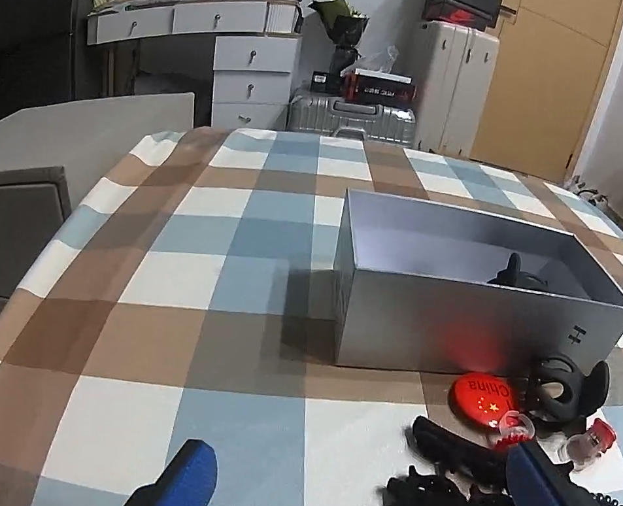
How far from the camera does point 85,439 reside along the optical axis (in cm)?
15.6

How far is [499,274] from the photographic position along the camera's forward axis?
0.870 feet

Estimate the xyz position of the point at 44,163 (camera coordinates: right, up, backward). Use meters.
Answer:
(-0.277, 0.108, -0.345)

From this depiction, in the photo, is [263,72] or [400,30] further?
[400,30]

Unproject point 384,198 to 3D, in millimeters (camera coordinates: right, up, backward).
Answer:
(47, 37, -262)

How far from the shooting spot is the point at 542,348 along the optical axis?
0.201 m

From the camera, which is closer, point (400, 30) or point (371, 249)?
point (371, 249)

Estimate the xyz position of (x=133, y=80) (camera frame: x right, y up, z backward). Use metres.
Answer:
(-0.895, 0.896, -1.749)

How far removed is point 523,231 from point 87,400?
30.1 centimetres

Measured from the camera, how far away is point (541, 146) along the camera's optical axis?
2.123 metres

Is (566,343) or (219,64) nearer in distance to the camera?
(566,343)

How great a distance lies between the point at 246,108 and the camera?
1677mm

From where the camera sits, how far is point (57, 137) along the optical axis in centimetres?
42.3

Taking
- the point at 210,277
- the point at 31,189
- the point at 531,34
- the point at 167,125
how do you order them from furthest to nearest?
the point at 531,34 → the point at 167,125 → the point at 31,189 → the point at 210,277

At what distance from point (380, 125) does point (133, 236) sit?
1.292m

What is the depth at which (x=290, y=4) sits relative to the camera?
4.810ft

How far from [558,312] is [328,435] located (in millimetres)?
139

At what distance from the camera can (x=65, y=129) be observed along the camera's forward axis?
456mm

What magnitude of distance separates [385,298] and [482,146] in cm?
230.5

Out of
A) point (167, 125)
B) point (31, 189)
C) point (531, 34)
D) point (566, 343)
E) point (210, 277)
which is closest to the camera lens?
point (566, 343)

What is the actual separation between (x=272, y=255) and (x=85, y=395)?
167 mm

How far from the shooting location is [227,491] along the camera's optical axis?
0.145 meters

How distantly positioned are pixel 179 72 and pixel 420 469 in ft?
7.147
